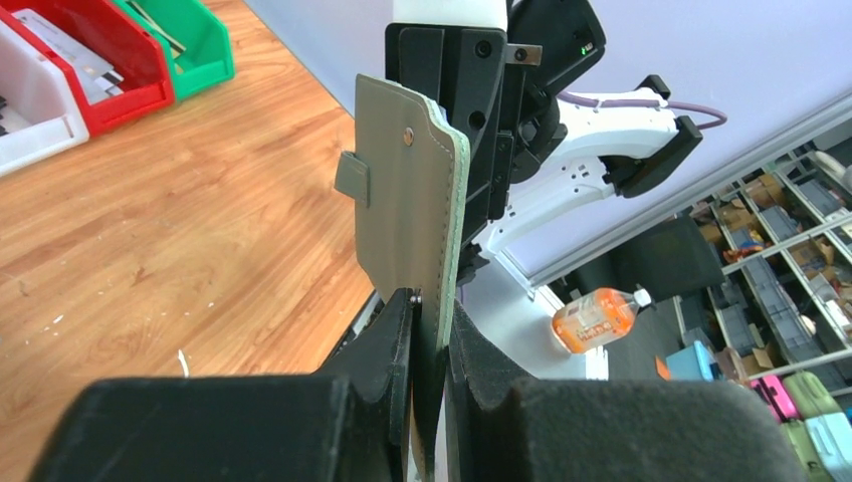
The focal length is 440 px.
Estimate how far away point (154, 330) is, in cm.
40.7
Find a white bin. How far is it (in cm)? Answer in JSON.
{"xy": [42, 123], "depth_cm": 38.9}
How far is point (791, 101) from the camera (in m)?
0.68
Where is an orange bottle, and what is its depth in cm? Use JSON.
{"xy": [593, 321], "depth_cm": 88.2}
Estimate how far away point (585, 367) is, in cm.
97.7
